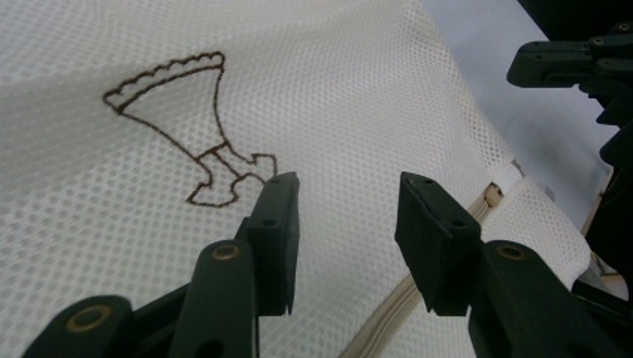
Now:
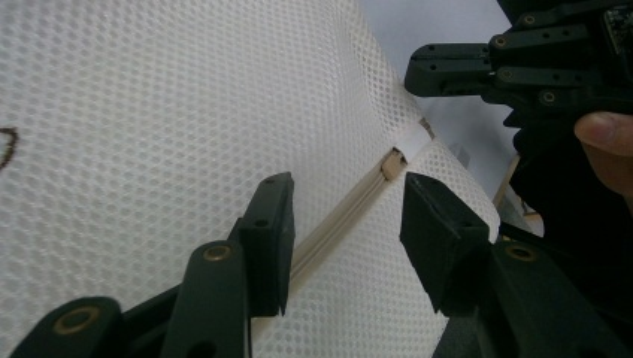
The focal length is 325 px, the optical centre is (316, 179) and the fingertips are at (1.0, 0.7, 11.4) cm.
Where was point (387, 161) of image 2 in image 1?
[489, 192]
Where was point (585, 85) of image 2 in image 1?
out of view
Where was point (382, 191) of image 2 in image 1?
[487, 215]
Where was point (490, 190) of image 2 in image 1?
[577, 223]
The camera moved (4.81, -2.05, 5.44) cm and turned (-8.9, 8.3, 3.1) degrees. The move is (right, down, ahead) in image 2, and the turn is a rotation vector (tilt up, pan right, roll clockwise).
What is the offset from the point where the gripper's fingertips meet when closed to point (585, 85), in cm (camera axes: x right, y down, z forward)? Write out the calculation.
Same point in image 1: out of view, so can't triangulate
Depth: about 14.9 cm
Right of the camera: about 12.5 cm
Down from the camera: about -4.3 cm
From the fingertips = (right, down, depth) - fingertips = (12.5, -4.3, 14.9) - (1.0, 0.7, 11.4) = (11.5, -5.0, 3.5) cm
Would closing now pinch that exact spot? no
